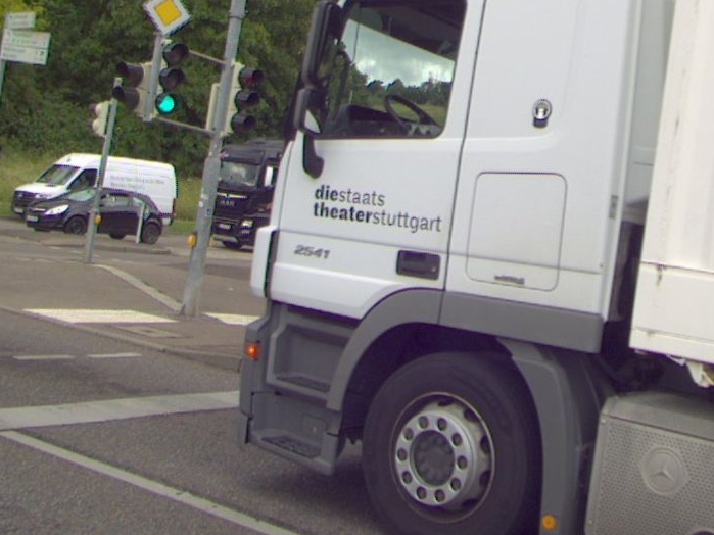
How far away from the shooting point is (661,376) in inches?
197

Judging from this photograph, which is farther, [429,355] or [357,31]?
[429,355]

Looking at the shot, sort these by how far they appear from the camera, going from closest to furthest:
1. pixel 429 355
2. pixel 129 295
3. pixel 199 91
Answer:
pixel 429 355, pixel 129 295, pixel 199 91

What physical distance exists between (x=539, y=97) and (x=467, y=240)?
73 centimetres

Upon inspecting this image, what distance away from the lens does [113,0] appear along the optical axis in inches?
2283

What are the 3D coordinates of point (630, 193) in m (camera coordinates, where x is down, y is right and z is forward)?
(-0.30, 1.18, 4.21)

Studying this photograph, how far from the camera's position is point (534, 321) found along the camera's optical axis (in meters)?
4.46

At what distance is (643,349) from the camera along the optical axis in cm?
417

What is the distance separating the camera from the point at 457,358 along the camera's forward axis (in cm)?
551

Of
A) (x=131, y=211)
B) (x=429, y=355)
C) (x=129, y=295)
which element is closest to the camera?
(x=429, y=355)

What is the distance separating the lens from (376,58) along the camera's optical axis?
16.4 feet

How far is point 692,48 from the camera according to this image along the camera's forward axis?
429 centimetres

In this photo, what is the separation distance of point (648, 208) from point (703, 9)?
2.98 feet

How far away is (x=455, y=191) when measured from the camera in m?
4.75

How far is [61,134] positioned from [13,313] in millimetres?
44792

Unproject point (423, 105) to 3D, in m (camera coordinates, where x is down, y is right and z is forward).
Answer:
(-0.82, 0.36, 5.24)

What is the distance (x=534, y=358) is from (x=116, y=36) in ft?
180

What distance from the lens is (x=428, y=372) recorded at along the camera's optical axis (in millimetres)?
5355

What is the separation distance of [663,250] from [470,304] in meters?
0.94

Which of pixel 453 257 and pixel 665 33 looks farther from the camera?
pixel 453 257

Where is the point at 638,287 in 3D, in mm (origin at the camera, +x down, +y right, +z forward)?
(81, 1212, 4210)

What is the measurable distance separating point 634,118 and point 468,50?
2.38m

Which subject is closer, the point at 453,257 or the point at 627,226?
the point at 627,226
